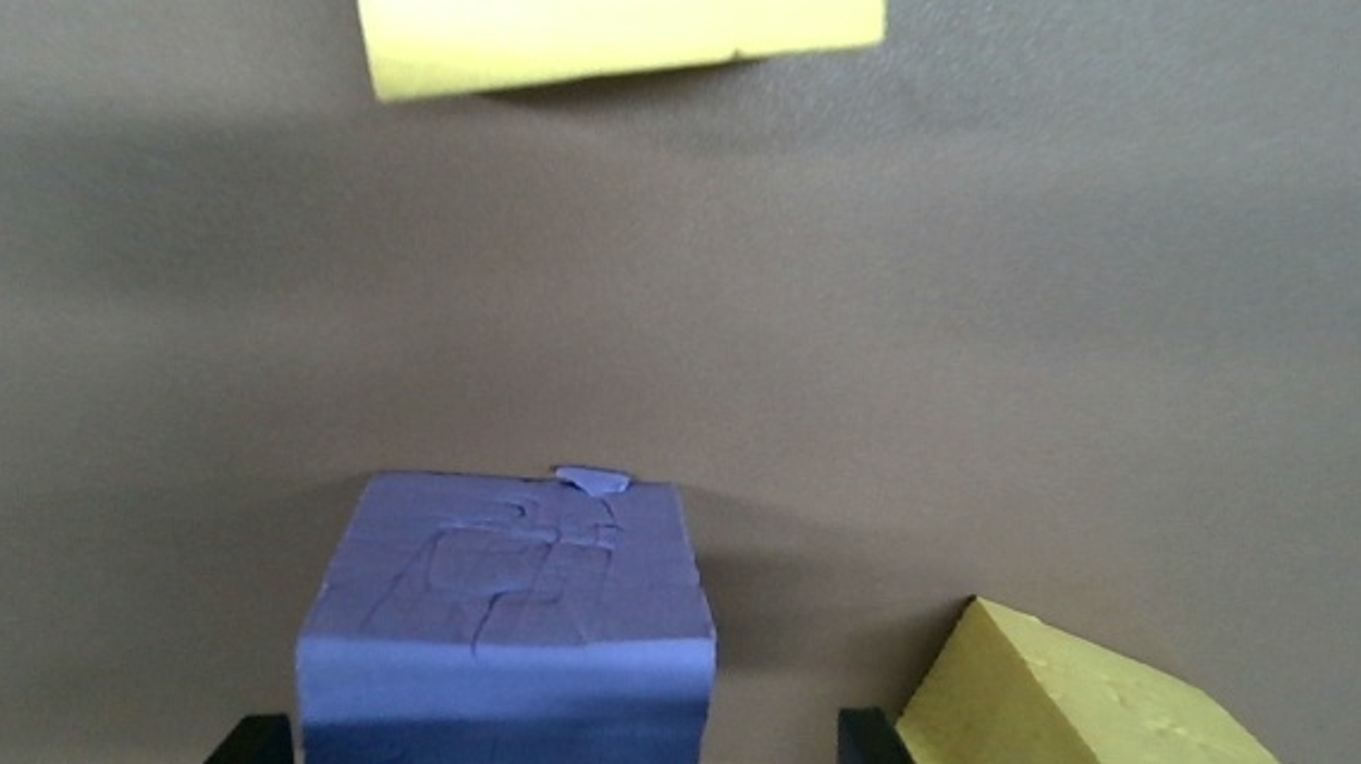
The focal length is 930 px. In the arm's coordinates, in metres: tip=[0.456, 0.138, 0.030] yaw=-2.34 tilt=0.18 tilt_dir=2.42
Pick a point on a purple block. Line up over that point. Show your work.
Purple block: pixel (505, 738)
Going straight down, the gripper lands at: (568, 721)
Gap right in the picture: about -0.008 m
Gap up in the picture: about 0.014 m
Picture right, in the arm's axes = (cos(yaw), sin(yaw)) = (cos(-2.34), sin(-2.34)) = (-0.696, -0.718)
Picture up, in the arm's axes = (-sin(yaw), cos(yaw)) = (0.718, -0.696)
Move = gap right * picture right + gap up * picture up = -0.008 * (-0.696, -0.718) + 0.014 * (0.718, -0.696) = (0.016, -0.004) m
Goal = tip + move = (0.456, 0.138) + (0.016, -0.004) = (0.472, 0.134) m
Distance to move = sqrt(0.016^2 + (-0.004)^2) = 0.016 m
Already lined up (within 0.02 m)? 0.016 < 0.02, so yes
